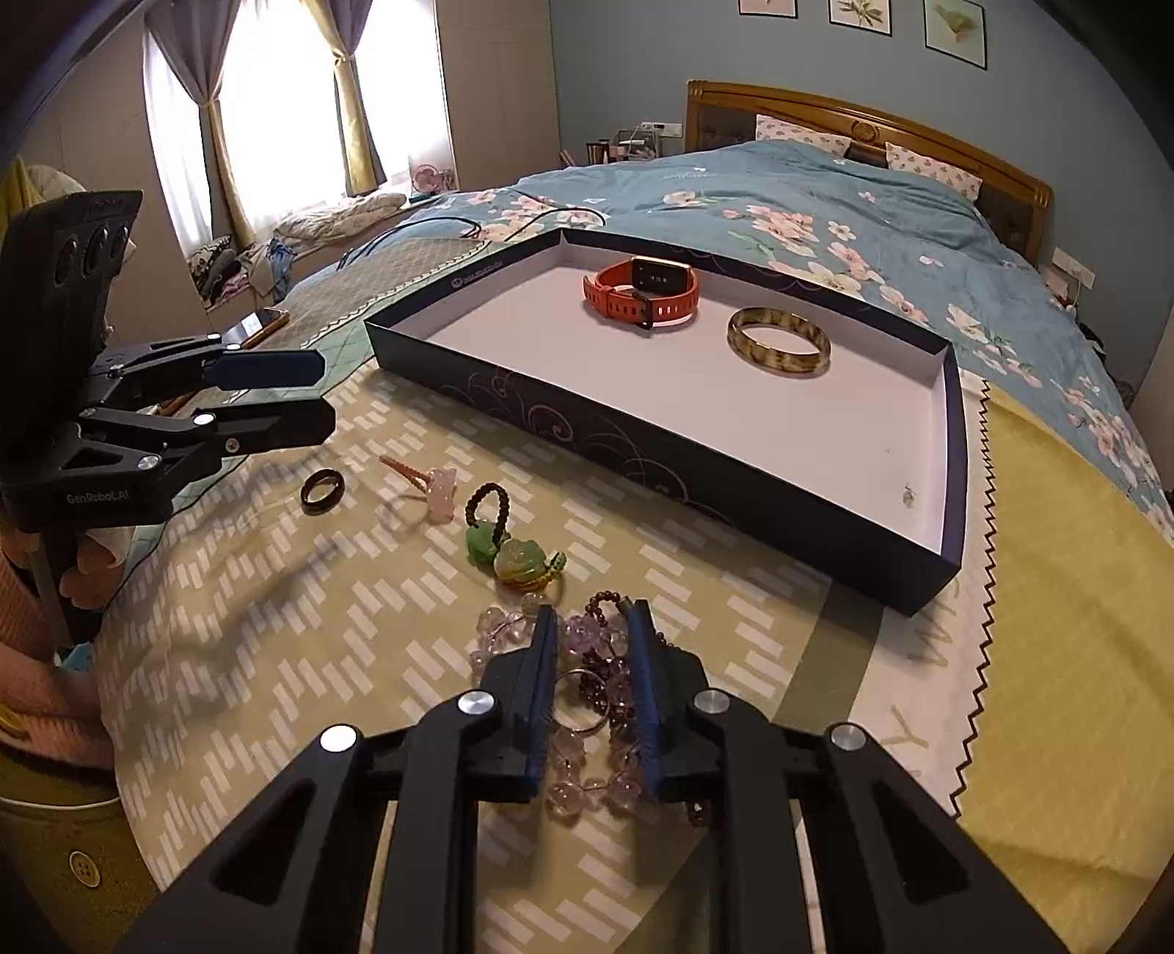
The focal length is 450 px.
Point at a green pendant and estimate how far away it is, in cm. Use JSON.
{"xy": [478, 538], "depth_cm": 14.9}
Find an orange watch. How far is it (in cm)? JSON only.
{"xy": [674, 299], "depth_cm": 23.7}
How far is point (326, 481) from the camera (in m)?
0.181
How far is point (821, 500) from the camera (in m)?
0.121
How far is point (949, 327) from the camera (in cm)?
47.2
